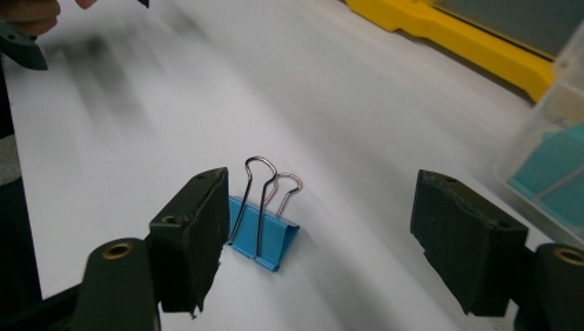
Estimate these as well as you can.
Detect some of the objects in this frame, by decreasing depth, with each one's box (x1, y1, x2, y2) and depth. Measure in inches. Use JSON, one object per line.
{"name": "yellow plastic frame", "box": [346, 0, 554, 101], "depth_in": 6.8}
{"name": "blue binder clip", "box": [229, 156, 302, 272], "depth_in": 5.9}
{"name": "clear plastic container", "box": [496, 23, 584, 245], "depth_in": 4.6}

